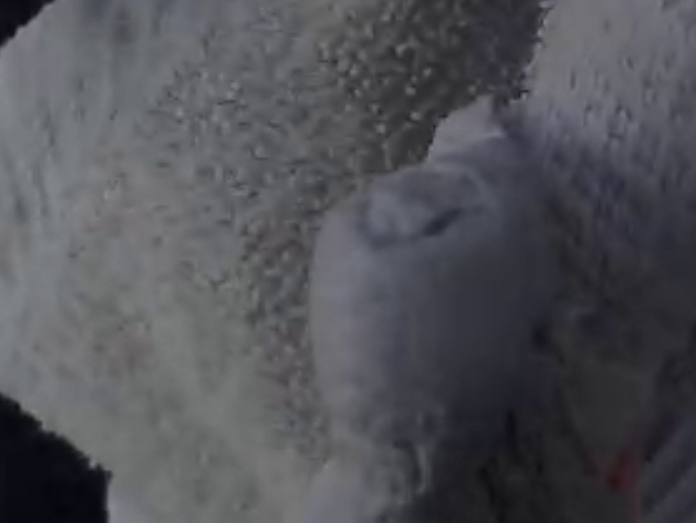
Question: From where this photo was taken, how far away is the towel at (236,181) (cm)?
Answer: Approximately 14.9 centimeters

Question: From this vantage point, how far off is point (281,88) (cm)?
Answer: Approximately 15.0 centimeters

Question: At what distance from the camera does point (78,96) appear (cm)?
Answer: Approximately 15.5 centimeters

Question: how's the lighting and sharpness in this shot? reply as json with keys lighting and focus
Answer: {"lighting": "dim", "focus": "blurry"}

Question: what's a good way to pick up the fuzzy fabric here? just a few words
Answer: pinch a fold and lift

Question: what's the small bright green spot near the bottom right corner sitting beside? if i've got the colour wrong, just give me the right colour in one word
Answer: red

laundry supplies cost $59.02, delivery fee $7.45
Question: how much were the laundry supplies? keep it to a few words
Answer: $59.02

